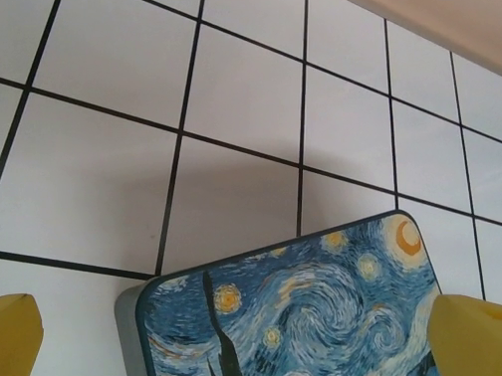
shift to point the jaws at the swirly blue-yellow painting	right by 4.0 centimetres, down by 7.7 centimetres
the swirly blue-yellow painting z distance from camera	18.9 centimetres
